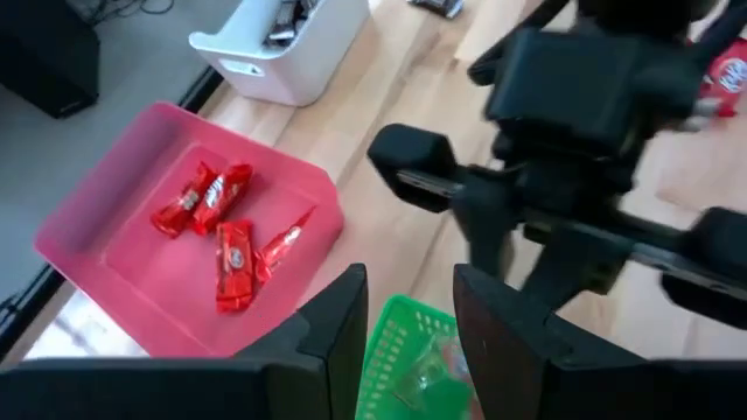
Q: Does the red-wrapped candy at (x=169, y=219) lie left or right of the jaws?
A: left
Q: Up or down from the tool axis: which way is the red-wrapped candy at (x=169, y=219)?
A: down
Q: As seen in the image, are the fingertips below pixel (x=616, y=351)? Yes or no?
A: no
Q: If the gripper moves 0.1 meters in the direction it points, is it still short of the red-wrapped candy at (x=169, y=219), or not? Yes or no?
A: yes
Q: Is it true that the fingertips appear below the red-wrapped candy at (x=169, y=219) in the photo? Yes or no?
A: yes
